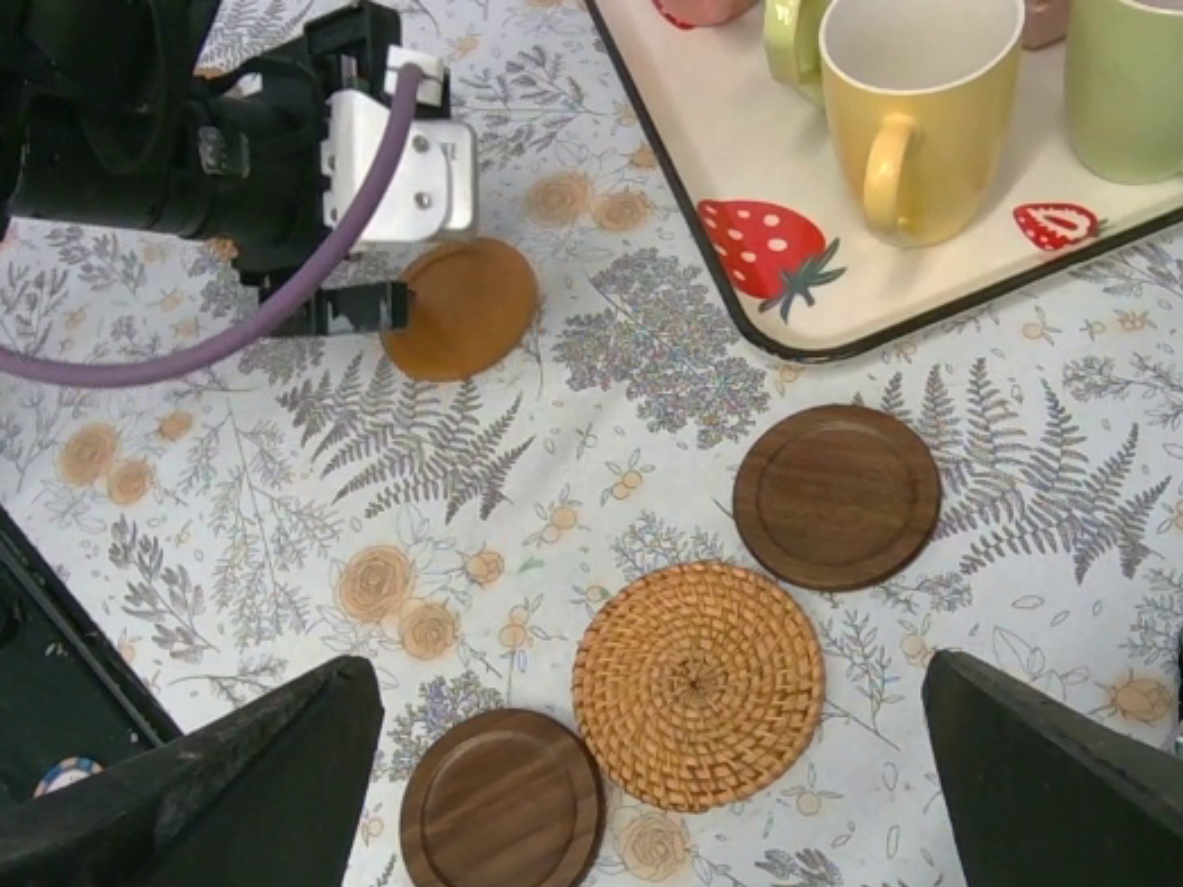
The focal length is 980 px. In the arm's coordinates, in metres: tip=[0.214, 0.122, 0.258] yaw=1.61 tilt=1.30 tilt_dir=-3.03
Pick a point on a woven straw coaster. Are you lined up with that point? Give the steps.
Woven straw coaster: pixel (697, 666)
Spot straight below the gripper: (822, 865)
Offset right in the image ≈ -0.046 m
Offset up in the image ≈ 0.082 m
Image right, in the arm's axes = (cos(yaw), sin(yaw)) = (cos(1.61), sin(1.61)) = (-0.039, 0.999)
Image up, in the arm's axes = (-sin(yaw), cos(yaw)) = (-0.999, -0.039)
Move = offset right * image right + offset up * image up = -0.046 * (-0.039, 0.999) + 0.082 * (-0.999, -0.039) = (-0.080, -0.049) m
Target = tip + move = (0.214, 0.122) + (-0.080, -0.049) = (0.134, 0.073) m
Distance to move = sqrt((-0.080)^2 + (-0.049)^2) = 0.094 m
Lined up (within 0.02 m)? 0.094 >= 0.02, so no
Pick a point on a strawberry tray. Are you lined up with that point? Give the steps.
Strawberry tray: pixel (835, 293)
Spot straight below the gripper: (822, 865)
Offset right in the image ≈ 0.025 m
Offset up in the image ≈ 0.264 m
Image right, in the arm's axes = (cos(yaw), sin(yaw)) = (cos(1.61), sin(1.61)) = (-0.039, 0.999)
Image up, in the arm's axes = (-sin(yaw), cos(yaw)) = (-0.999, -0.039)
Move = offset right * image right + offset up * image up = 0.025 * (-0.039, 0.999) + 0.264 * (-0.999, -0.039) = (-0.265, 0.015) m
Target = tip + move = (0.214, 0.122) + (-0.265, 0.015) = (-0.051, 0.137) m
Distance to move = sqrt((-0.265)^2 + 0.015^2) = 0.265 m
Lined up (within 0.02 m)? 0.265 >= 0.02, so no
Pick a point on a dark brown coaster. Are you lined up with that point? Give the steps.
Dark brown coaster: pixel (835, 485)
Spot straight below the gripper: (822, 865)
Offset right in the image ≈ 0.017 m
Offset up in the image ≈ 0.159 m
Image right, in the arm's axes = (cos(yaw), sin(yaw)) = (cos(1.61), sin(1.61)) = (-0.039, 0.999)
Image up, in the arm's axes = (-sin(yaw), cos(yaw)) = (-0.999, -0.039)
Move = offset right * image right + offset up * image up = 0.017 * (-0.039, 0.999) + 0.159 * (-0.999, -0.039) = (-0.160, 0.011) m
Target = tip + move = (0.214, 0.122) + (-0.160, 0.011) = (0.054, 0.133) m
Distance to move = sqrt((-0.160)^2 + 0.011^2) = 0.160 m
Lined up (within 0.02 m)? 0.160 >= 0.02, so no
